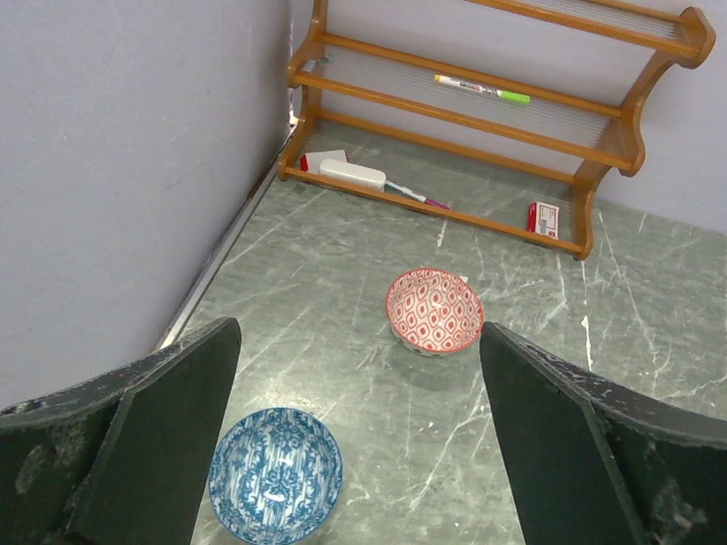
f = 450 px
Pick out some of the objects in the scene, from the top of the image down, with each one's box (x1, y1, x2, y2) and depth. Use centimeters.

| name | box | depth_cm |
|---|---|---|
| wooden shelf rack | [279, 0, 716, 259] | 68.4 |
| green and white marker | [435, 75, 530, 104] | 65.1 |
| red and white box | [300, 150, 348, 175] | 70.8 |
| white eraser | [320, 159, 386, 191] | 68.2 |
| red and white box | [527, 202, 559, 238] | 69.9 |
| red patterned bowl | [386, 268, 485, 357] | 57.6 |
| blue patterned bowl | [209, 408, 343, 545] | 43.9 |

